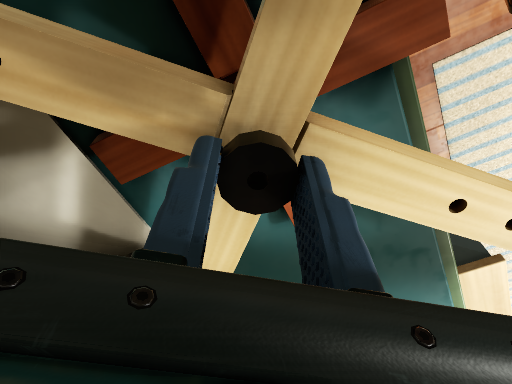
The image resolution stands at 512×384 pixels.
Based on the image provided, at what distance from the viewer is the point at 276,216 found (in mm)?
306

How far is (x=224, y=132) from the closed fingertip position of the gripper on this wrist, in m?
0.029

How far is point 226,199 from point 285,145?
0.108 feet

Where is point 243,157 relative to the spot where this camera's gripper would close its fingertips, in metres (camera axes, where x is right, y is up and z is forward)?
(-0.006, 0.002, -0.016)

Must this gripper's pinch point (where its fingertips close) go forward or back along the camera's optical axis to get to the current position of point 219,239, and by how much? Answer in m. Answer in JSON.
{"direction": "forward", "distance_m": 0.056}

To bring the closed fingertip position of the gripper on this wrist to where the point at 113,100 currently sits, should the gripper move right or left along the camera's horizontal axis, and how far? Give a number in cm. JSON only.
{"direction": "left", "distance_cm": 6.5}

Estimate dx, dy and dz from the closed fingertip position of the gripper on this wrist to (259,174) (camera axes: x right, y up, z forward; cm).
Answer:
(0.1, -0.3, 0.3)

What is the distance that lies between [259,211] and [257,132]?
0.110 feet

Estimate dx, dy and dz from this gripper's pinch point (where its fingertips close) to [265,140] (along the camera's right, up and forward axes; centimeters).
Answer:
(0.3, 0.9, -1.7)

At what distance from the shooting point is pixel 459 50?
110.5 centimetres

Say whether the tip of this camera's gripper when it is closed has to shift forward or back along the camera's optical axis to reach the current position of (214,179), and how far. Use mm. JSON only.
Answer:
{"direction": "back", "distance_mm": 35}

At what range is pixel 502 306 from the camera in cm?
59.3

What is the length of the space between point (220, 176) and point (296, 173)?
0.030m

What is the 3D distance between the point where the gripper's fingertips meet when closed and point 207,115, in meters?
0.036

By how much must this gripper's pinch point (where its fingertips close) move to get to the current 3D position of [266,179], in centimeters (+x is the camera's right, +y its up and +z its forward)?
(0.4, -0.6, -0.5)

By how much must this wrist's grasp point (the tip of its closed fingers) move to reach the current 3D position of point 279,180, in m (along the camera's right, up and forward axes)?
(0.009, -0.006, -0.010)

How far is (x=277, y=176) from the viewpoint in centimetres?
14.1

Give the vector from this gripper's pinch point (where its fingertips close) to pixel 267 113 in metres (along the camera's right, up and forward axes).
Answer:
(0.005, 0.026, 0.012)

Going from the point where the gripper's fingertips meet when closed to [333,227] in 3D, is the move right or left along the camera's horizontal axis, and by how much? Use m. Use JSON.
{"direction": "right", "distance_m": 0.023}

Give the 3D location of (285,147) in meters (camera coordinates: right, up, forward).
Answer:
(0.012, 0.018, 0.140)
